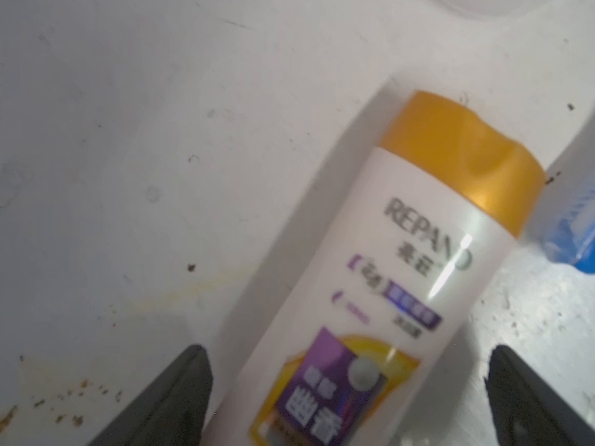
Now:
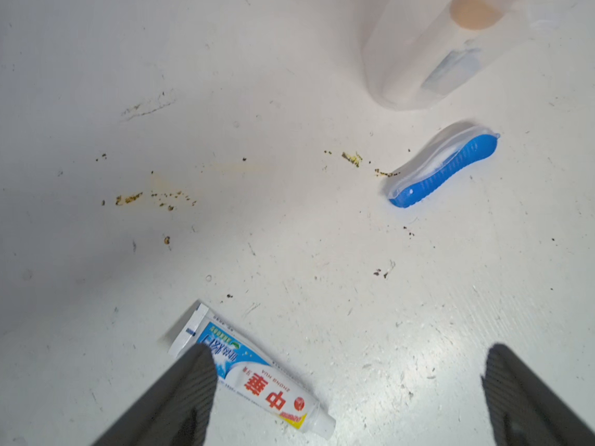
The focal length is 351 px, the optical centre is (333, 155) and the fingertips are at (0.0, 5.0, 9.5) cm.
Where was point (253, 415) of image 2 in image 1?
out of view
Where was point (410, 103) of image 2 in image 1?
out of view
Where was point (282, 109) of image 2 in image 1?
[238, 117]
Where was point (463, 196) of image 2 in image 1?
out of view
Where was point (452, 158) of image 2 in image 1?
out of view
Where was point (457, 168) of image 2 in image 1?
out of view
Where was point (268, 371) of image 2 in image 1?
out of view
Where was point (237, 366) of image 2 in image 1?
out of view
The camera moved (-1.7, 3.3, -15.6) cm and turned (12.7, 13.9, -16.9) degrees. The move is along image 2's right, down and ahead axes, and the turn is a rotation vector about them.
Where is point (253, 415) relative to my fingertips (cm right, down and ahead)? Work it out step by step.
Same point in image 1: out of view, so can't triangulate
Depth by eye ≈ 20.9 cm
Right of the camera ≈ -4.8 cm
Down from the camera ≈ 14.5 cm
Offset = (right, down, depth) − fingertips = (-4.8, 14.5, 20.9) − (0.0, 5.0, 9.5) = (-4.8, 9.5, 11.4) cm
Between the fingers? no
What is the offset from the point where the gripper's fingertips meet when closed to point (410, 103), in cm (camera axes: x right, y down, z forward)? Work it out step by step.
Same point in image 1: out of view, so can't triangulate
Depth by eye ≈ 27.1 cm
Right of the camera ≈ 6.0 cm
Down from the camera ≈ -3.8 cm
Offset = (right, down, depth) − fingertips = (6.0, -3.8, 27.1) − (0.0, 5.0, 9.5) = (6.0, -8.8, 17.6) cm
Between the fingers? no
